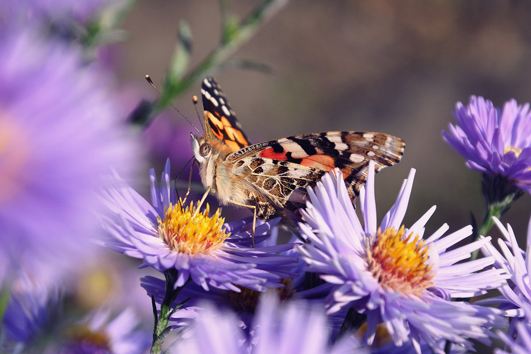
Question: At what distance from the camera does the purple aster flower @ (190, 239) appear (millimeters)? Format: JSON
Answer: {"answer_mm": 117}

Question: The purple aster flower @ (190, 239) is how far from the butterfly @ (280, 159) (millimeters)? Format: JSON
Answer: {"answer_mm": 28}

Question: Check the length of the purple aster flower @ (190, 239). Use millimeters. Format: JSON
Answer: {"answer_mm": 31}

